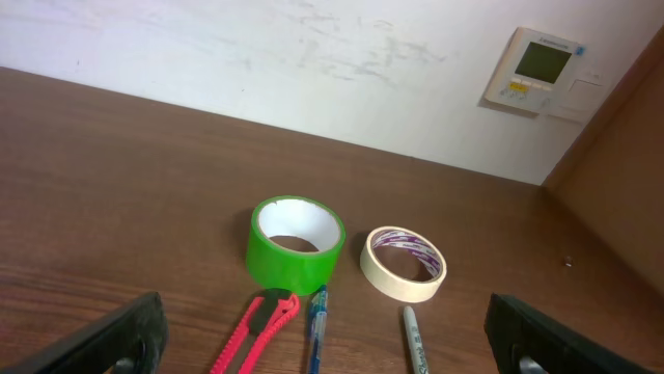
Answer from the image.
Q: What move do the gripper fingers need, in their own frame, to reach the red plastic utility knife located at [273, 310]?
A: Travel 4.7 cm to the left, 13.7 cm down and 13.8 cm forward.
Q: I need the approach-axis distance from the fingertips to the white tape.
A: About 18.7 cm, forward only.
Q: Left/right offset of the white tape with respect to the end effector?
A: Should be 7.5 cm to the right.
